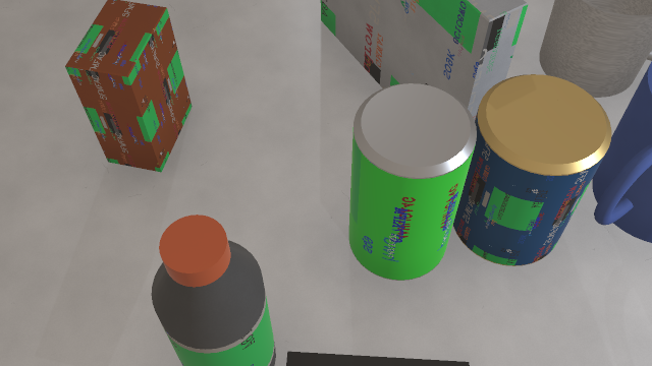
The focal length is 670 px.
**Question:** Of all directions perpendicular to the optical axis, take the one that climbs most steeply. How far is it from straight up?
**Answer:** ~55°

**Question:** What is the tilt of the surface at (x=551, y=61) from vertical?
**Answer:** ~2°

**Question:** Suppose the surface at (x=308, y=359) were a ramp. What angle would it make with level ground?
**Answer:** ~0°

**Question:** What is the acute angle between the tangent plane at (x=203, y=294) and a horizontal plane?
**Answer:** ~62°

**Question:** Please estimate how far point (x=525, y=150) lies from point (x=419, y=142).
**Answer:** ~60 mm

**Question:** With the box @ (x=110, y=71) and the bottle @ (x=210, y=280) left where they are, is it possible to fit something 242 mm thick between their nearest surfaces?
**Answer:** no

